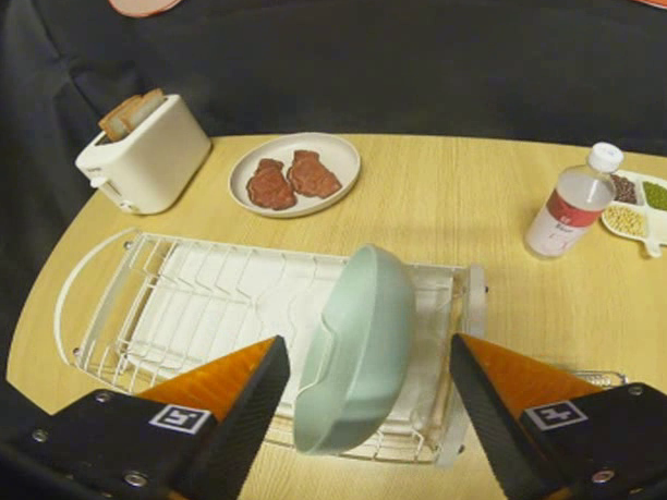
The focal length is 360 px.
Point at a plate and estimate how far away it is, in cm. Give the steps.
Position in the image: (336, 151)
Endpoints: (230, 191), (360, 159)
Size in the image = √((360 − 230)² + (191 − 159)²) = 134 px
Real size ≈ 20.0 cm
Depth = focal length × real size / size in the image = 360 × 20.0 / 134 = 53.7 cm
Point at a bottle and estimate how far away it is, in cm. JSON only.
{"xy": [583, 193], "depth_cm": 28.9}
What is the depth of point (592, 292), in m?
0.354
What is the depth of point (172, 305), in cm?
39.7
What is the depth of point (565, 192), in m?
0.301
